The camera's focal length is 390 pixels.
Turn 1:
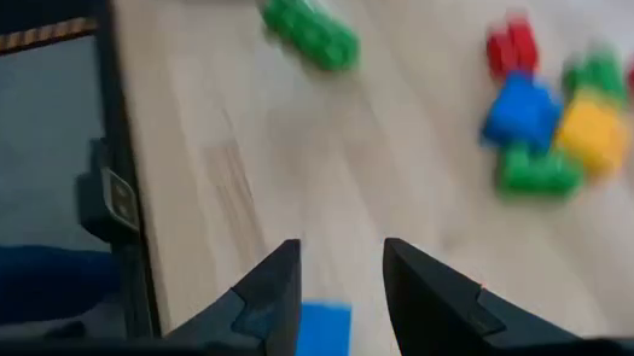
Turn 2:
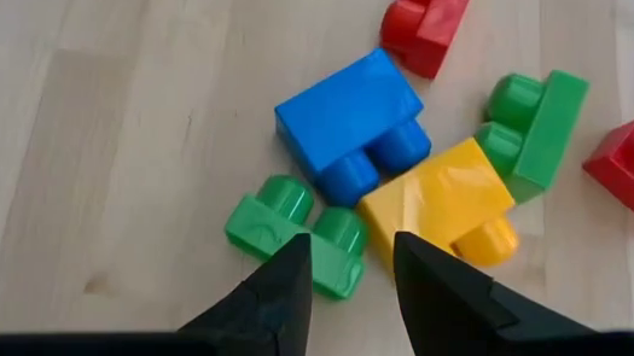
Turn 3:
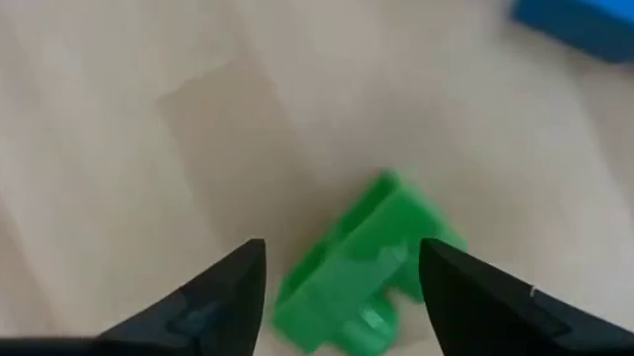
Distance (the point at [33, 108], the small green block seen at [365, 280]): 16.0 centimetres
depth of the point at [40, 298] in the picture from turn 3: 18.2 centimetres
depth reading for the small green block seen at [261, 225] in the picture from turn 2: 17.3 centimetres
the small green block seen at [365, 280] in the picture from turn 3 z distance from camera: 12.2 centimetres
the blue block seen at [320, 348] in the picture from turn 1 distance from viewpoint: 26.8 centimetres
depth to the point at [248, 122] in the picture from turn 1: 39.7 centimetres
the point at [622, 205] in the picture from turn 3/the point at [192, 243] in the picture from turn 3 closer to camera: the point at [622, 205] in the picture from turn 3
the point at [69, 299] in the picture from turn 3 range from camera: 17.9 centimetres
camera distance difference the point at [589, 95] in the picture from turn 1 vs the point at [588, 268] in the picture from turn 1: 5.3 centimetres
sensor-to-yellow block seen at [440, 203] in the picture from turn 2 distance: 18.1 centimetres
